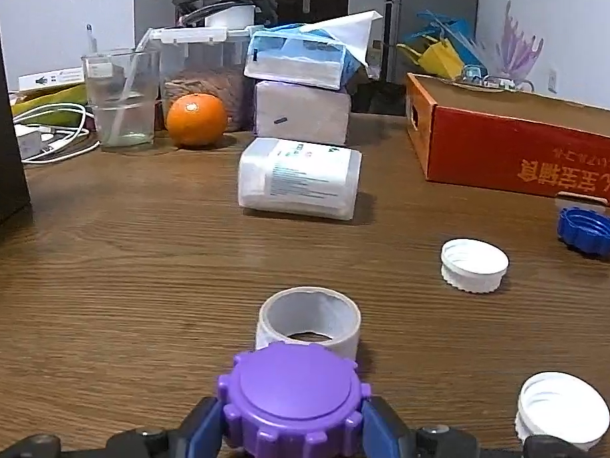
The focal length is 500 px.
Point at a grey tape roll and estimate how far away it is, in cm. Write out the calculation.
Location: (308, 320)
Edge pixels: (258, 314), (361, 327)
Size in the image = √((361 − 258)² + (327 − 314)²) = 104 px
True size ≈ 4.4 cm
Depth = focal length × true size / size in the image = 500 × 4.4 / 104 = 21.2 cm
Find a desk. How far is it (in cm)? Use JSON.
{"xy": [136, 282], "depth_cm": 27.9}
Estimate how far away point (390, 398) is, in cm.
20.7
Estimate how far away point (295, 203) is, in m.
0.345
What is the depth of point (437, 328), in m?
0.250
